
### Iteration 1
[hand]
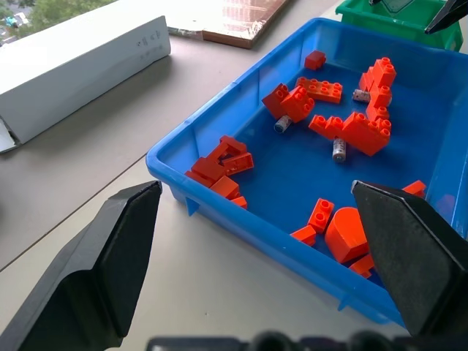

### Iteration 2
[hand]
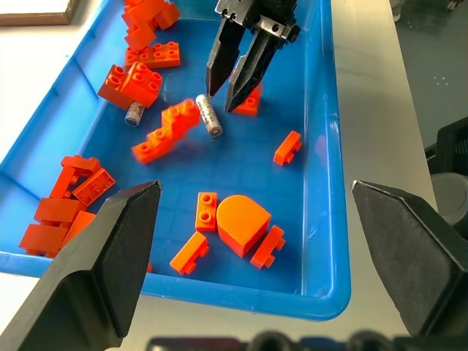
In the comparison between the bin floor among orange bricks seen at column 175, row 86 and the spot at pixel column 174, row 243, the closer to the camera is the spot at pixel column 174, row 243.
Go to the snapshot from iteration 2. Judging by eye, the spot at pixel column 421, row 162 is 10.2 inches from the camera.
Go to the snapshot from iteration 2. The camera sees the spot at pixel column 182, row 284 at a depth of 5.8 inches.
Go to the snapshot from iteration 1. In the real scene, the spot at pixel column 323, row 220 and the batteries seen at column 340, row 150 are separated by 3.5 inches, point to point.
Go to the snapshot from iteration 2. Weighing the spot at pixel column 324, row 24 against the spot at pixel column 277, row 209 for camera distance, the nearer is the spot at pixel column 277, row 209.
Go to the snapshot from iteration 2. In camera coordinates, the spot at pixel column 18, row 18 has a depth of 13.6 inches.
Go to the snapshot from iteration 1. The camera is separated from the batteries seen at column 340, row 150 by 11.4 inches.
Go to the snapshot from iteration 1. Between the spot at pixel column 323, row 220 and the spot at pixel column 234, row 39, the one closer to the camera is the spot at pixel column 323, row 220.
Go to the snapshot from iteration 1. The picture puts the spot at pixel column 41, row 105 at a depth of 12.1 inches.
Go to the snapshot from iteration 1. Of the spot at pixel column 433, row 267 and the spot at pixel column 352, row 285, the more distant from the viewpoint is the spot at pixel column 352, row 285.
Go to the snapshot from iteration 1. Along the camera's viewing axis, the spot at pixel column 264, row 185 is 10.9 inches out.
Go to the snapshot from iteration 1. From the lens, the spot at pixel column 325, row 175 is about 11.2 inches away.
